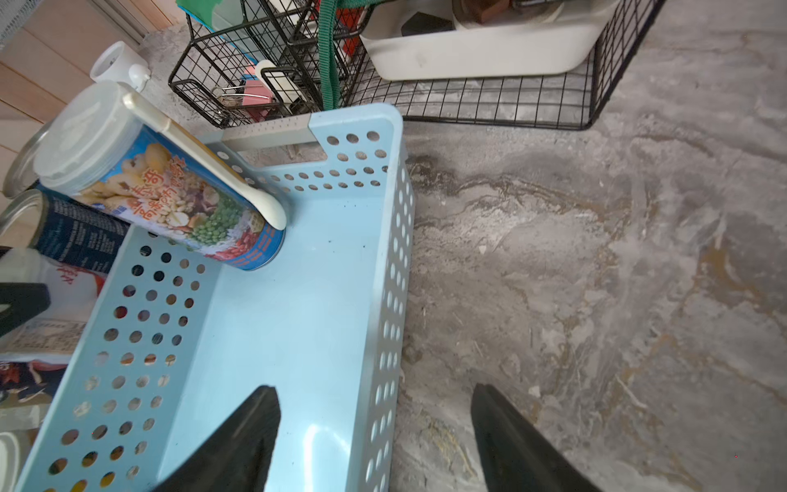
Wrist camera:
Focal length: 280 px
(1) Along the gripper's forward direction, how far do the fingertips have left to the basket at 299,325? (Unit: mm)
Solution: 115
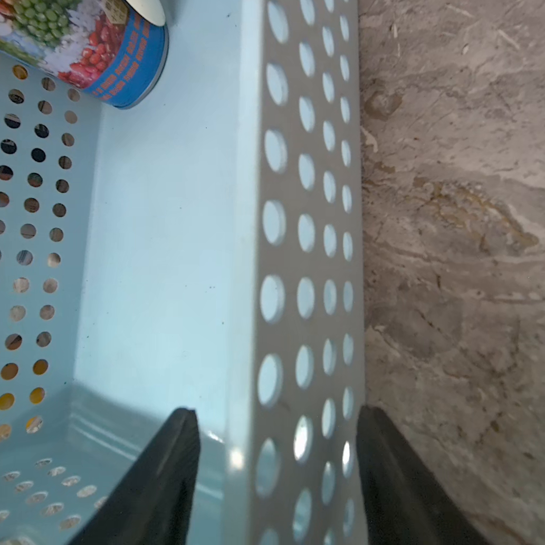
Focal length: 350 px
(2) Along the gripper's forward direction, how far do the fingertips have left to the basket at 140,245? (Unit: mm)
Solution: 117
